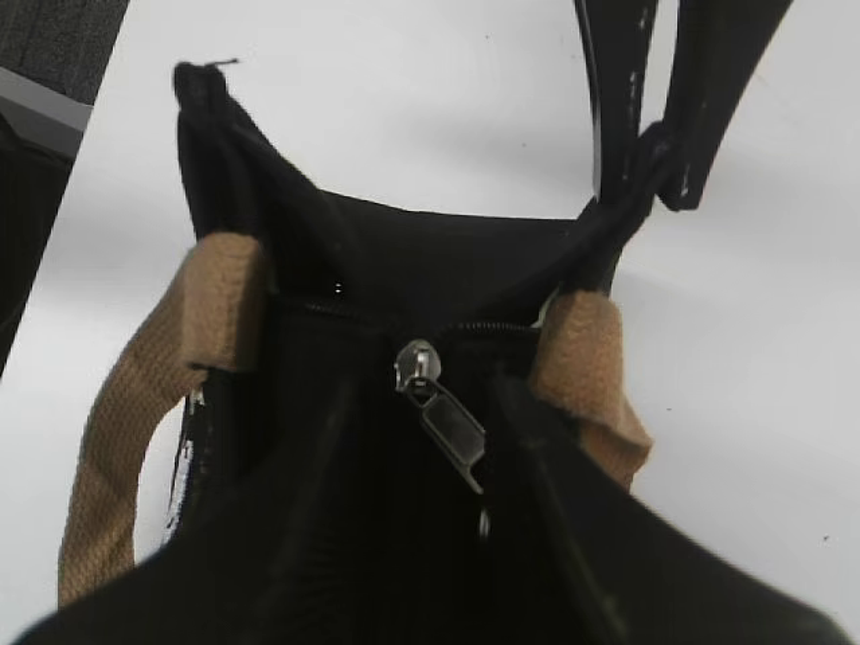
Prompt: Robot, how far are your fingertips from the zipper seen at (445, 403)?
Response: 0.7cm.

